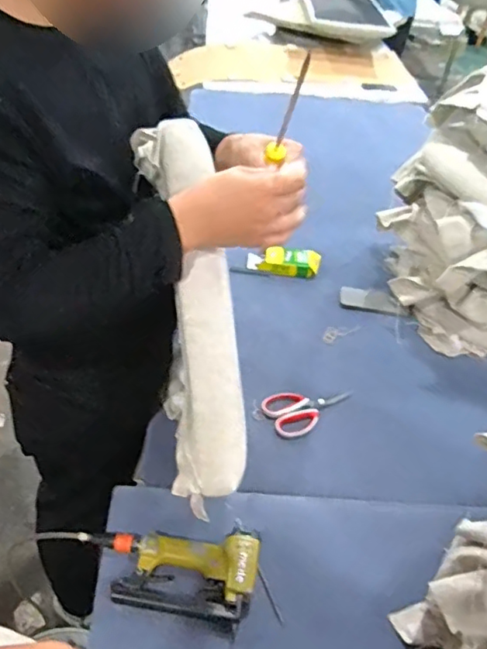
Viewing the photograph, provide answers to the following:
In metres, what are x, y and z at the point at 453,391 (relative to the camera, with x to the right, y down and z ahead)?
(0.426, 0.138, 1.177)

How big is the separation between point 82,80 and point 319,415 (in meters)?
0.708

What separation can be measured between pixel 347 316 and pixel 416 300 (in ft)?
0.511

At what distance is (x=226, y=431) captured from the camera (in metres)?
0.662

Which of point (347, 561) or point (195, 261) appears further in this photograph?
point (347, 561)

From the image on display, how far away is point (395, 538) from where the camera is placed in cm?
89.7

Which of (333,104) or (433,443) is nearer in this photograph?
(433,443)

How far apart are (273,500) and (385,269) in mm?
769

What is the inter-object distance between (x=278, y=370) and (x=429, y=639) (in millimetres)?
542

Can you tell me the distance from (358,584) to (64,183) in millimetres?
701

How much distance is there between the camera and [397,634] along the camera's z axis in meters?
0.772

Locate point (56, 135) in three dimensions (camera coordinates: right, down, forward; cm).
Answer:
(-22.8, -23.1, 67.2)

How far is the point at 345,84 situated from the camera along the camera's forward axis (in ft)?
8.962

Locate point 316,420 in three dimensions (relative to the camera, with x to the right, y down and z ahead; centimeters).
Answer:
(13.6, 18.3, 106.8)

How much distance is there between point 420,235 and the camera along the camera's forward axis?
4.623 ft

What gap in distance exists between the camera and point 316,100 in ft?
8.728

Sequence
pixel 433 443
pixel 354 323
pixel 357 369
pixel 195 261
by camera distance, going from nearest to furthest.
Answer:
pixel 195 261 < pixel 433 443 < pixel 357 369 < pixel 354 323

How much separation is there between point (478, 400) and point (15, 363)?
2.962 ft

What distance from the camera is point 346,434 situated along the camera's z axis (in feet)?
3.472

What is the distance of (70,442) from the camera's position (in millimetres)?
1135

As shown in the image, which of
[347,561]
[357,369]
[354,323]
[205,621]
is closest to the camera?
[205,621]

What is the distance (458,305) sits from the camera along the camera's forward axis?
1.236 meters
